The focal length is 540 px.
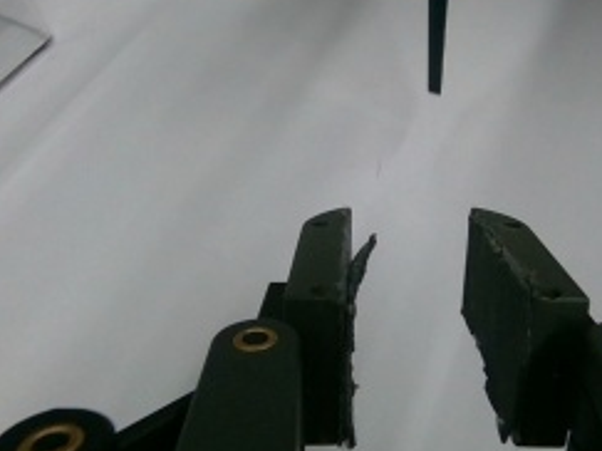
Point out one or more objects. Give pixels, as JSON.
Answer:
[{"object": "brush handle", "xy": [439, 8]}]

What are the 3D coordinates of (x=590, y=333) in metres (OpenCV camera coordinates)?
(0.039, 0.015, 0.069)

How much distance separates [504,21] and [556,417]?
0.23 metres

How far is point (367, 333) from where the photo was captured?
0.590 ft

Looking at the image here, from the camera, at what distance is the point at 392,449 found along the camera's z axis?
0.16 meters

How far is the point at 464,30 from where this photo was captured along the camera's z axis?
0.832 ft

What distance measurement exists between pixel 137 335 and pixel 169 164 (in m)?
0.07

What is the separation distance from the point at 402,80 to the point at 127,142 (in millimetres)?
120

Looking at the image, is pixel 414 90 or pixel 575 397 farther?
pixel 414 90

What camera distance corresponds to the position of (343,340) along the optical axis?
0.08 meters

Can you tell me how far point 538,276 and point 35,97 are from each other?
231mm

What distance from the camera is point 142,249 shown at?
0.20 metres

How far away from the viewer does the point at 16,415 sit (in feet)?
0.57

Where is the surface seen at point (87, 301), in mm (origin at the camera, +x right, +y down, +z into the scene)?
(-72, 26, 193)

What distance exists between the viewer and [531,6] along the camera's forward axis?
10.27 inches

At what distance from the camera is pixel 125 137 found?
229mm

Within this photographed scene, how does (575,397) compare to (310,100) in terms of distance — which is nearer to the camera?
(575,397)
